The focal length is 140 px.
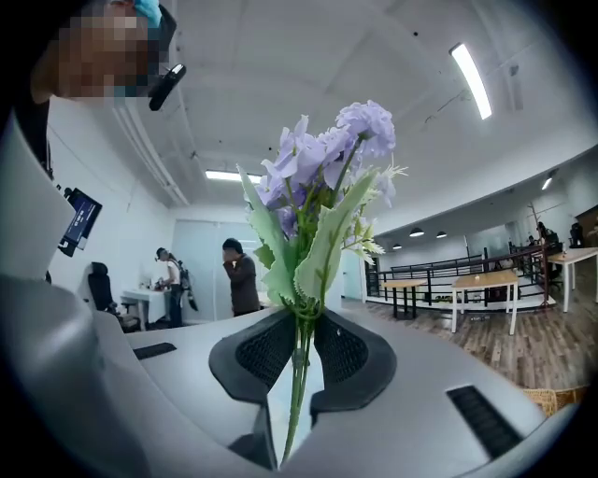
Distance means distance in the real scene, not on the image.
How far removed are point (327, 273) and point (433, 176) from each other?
3710 millimetres

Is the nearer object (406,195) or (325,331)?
(325,331)

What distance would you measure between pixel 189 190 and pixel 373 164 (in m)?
4.667

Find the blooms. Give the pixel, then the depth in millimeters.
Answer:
[319, 158], 94 millimeters

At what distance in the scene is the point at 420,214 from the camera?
2687mm

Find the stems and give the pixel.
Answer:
[299,373]

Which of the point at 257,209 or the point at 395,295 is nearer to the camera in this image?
the point at 257,209

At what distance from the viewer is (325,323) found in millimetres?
86

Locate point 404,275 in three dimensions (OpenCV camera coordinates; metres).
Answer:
(2.766, 1.051, 3.493)

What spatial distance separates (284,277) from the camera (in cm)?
9.5

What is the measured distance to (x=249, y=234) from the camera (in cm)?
332.2

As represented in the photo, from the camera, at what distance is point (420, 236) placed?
364.5cm

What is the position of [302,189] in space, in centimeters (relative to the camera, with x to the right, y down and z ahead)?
(-0.3, -3.6, 9.9)

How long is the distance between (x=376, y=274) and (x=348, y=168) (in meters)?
4.756

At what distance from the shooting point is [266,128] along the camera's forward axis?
2.213 metres

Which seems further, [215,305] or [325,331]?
[215,305]

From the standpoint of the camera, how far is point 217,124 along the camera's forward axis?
6.233 feet

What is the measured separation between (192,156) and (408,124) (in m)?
3.838

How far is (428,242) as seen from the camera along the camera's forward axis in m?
3.448
